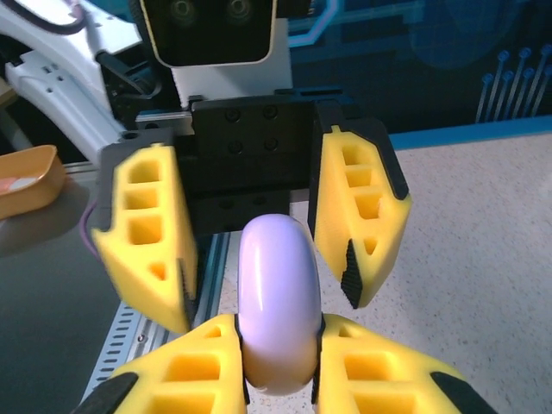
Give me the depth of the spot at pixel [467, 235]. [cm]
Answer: 49 cm
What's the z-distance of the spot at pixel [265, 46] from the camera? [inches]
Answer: 5 in
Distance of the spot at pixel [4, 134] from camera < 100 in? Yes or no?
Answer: yes
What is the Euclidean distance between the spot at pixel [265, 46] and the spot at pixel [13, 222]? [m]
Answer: 0.77 m
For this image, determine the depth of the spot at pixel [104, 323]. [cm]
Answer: 47 cm
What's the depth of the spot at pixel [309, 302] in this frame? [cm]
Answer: 8 cm
